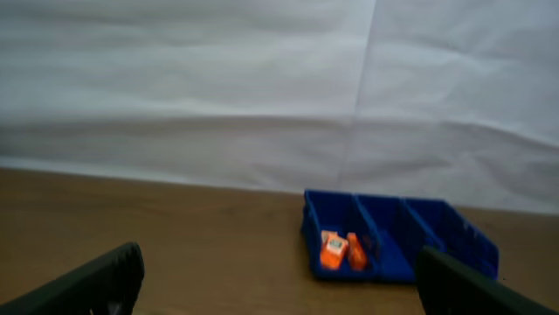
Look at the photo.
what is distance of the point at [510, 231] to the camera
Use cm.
65.1 cm

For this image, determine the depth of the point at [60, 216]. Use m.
0.507 m

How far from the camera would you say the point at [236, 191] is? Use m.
0.671 m

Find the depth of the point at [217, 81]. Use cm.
58.5 cm

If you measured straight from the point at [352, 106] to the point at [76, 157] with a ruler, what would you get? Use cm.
63.0 cm

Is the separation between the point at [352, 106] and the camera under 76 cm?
yes

